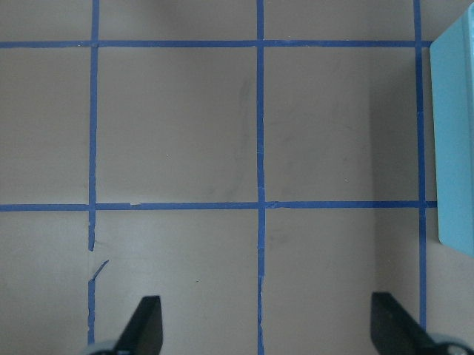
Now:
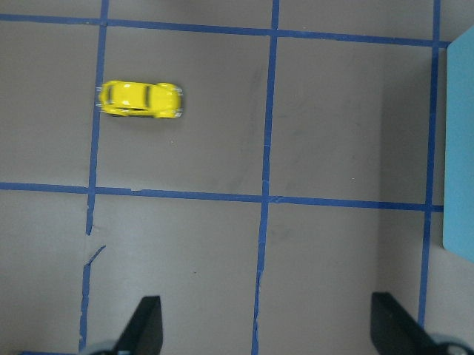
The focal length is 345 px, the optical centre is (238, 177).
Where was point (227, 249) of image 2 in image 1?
[228, 257]
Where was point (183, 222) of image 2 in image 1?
[183, 233]
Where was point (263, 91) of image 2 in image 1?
[253, 100]
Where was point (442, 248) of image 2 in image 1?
[439, 243]
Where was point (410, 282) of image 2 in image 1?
[410, 279]
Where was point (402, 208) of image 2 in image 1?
[396, 206]
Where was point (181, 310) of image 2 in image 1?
[186, 320]
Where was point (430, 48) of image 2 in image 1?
[413, 48]
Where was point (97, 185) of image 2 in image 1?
[97, 201]
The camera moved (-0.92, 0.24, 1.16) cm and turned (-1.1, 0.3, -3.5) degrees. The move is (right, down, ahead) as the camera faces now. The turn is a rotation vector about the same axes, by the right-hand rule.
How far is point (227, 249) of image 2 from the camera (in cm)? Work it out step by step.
Match in image 1: (228, 257)
Lens distortion: small
Corrected for the turn = (228, 257) rotated by (1.1, -0.3, 3.5) degrees = (222, 249)
Disparity in x = 222 - 227 = -5 px, too small to triangulate
Depth: about 49.4 cm
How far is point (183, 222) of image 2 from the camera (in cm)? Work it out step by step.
Match in image 1: (183, 233)
Lens distortion: small
Corrected for the turn = (183, 233) rotated by (1.1, -0.3, 3.5) degrees = (178, 223)
Disparity in x = 178 - 183 = -5 px, too small to triangulate
Depth: about 49.3 cm
